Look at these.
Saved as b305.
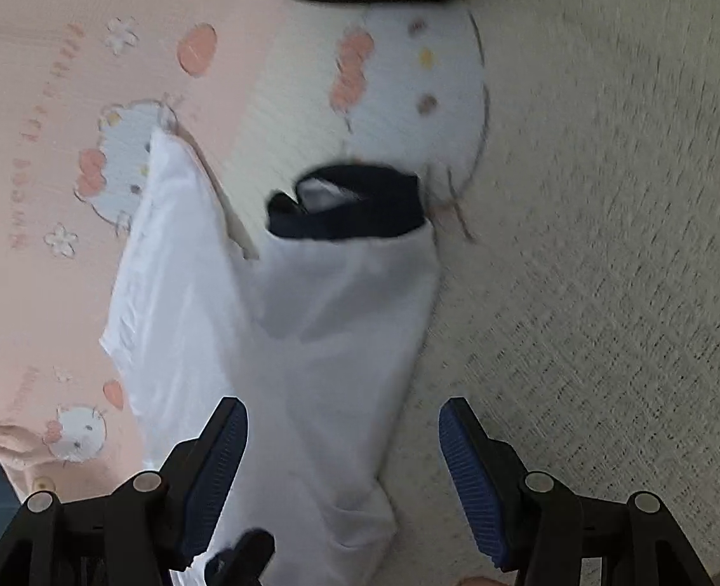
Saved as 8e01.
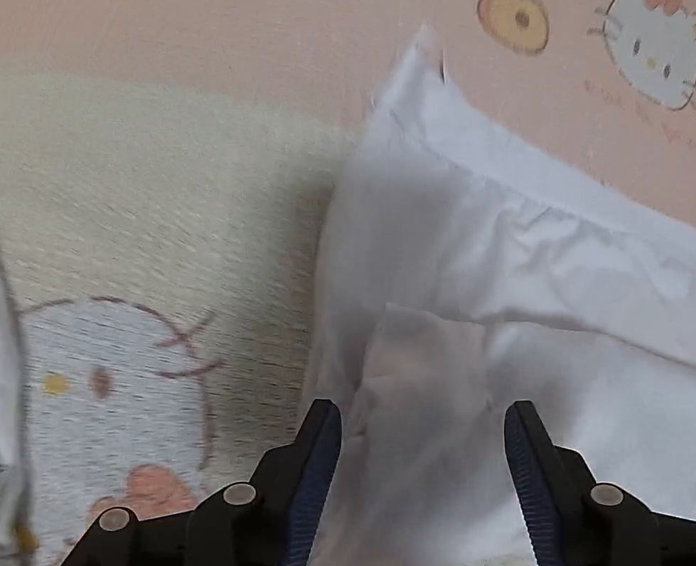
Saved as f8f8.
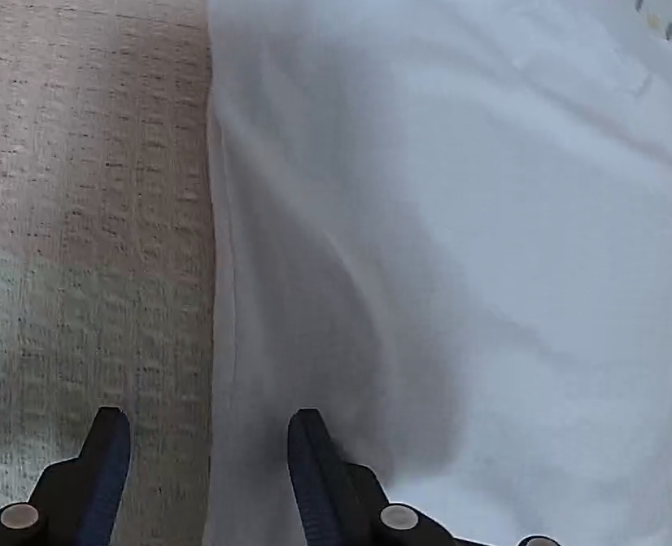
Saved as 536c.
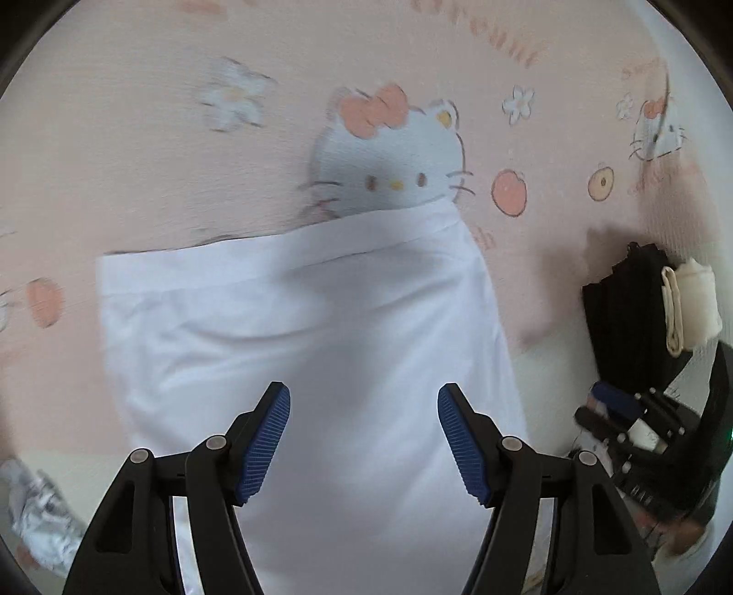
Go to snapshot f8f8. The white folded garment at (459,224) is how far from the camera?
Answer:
About 15.0 centimeters from the camera.
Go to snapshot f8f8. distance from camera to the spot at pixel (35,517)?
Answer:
Estimated at 6.1 centimeters.
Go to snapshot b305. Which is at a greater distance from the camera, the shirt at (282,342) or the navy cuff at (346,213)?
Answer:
I think the shirt.
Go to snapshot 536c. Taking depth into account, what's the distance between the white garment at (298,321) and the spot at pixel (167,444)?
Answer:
Looks like 16.6 centimeters.
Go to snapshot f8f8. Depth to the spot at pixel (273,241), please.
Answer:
About 12.9 centimeters from the camera.
